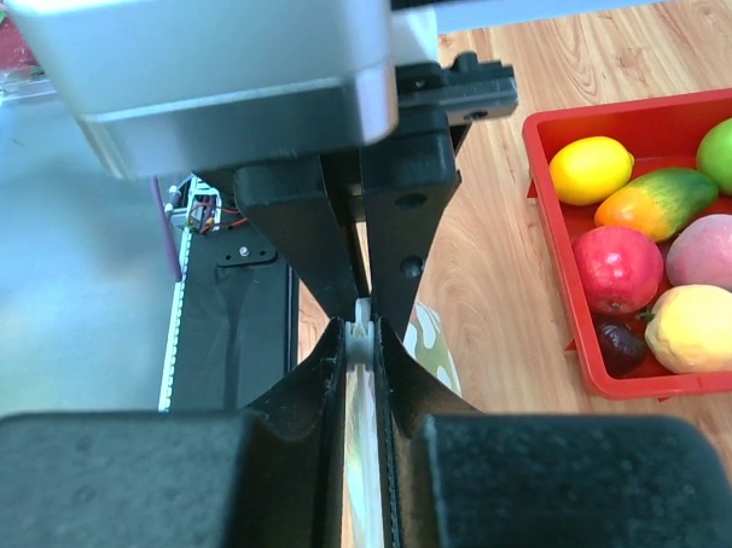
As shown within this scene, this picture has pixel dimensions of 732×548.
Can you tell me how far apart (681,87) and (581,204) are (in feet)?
0.803

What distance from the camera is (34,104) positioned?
2.386 ft

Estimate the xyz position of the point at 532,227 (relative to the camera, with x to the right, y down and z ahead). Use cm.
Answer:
(18.0, -5.1, 50.7)

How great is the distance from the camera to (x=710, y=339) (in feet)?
1.165

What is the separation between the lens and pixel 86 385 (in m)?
0.492

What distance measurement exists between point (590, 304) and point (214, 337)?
37.0 cm

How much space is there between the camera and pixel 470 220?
1.713 feet

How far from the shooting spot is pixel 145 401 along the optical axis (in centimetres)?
47.4

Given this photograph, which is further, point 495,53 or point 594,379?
point 495,53

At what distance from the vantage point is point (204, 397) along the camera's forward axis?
46.5 cm

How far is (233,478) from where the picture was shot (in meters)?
0.031

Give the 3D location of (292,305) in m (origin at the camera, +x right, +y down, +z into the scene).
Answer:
(-0.079, 0.034, 0.507)

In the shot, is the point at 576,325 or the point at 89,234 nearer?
the point at 576,325

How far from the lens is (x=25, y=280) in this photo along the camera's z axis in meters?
0.570

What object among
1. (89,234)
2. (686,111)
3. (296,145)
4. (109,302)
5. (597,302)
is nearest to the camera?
(296,145)

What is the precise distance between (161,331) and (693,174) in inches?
22.36

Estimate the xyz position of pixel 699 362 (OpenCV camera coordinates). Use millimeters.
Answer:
(260, 69, 361)

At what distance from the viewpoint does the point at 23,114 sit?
0.720 meters

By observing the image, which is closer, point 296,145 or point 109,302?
point 296,145

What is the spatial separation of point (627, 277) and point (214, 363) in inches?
15.60

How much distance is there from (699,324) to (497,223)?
215 millimetres

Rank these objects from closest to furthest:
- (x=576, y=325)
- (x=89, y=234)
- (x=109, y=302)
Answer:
(x=576, y=325), (x=109, y=302), (x=89, y=234)
